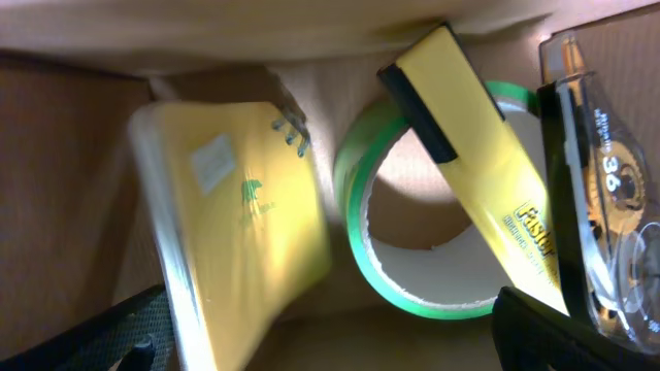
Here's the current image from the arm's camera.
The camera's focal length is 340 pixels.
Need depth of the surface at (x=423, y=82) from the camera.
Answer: Somewhere near 88 millimeters.
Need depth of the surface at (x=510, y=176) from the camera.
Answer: Somewhere near 98 millimeters.
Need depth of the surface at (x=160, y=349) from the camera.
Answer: Somewhere near 89 millimeters.
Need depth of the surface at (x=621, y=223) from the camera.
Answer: Somewhere near 98 millimeters.
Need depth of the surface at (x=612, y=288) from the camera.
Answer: Somewhere near 98 millimeters.
